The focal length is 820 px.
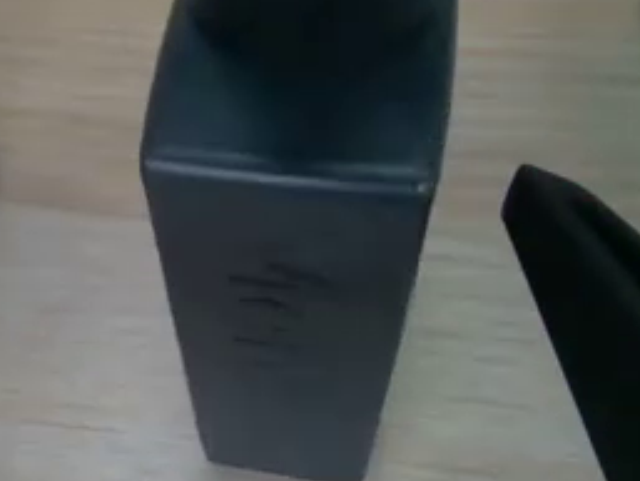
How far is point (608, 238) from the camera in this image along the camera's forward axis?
11.3cm

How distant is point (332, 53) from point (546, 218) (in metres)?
0.04

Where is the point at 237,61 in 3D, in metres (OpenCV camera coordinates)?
(-0.010, -0.022, 0.099)

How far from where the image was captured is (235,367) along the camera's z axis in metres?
0.14

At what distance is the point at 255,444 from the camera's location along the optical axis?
168 millimetres

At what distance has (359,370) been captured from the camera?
133 mm

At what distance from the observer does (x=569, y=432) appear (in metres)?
0.20

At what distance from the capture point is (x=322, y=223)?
3.91 inches

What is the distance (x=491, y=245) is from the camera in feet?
0.73

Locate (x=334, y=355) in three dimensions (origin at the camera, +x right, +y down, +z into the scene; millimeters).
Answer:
(2, 18, 129)

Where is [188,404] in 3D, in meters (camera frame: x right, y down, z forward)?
(-0.033, 0.041, 0.199)

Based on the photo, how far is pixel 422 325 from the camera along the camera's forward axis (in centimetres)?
21.1

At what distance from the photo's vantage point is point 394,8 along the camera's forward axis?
95 mm
